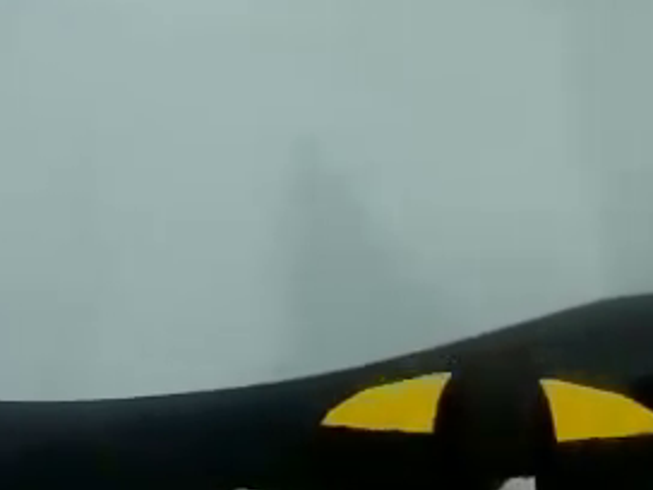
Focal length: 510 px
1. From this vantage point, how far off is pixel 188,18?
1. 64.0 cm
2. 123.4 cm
1. 64.0 cm
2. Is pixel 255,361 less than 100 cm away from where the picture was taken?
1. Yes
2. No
1. Yes
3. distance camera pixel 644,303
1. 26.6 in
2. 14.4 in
1. 26.6 in
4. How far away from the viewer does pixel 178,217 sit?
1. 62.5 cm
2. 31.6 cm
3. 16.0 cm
1. 62.5 cm
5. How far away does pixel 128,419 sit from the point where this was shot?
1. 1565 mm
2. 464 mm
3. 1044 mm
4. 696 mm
2. 464 mm
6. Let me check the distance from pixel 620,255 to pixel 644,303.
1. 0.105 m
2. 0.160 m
2. 0.160 m
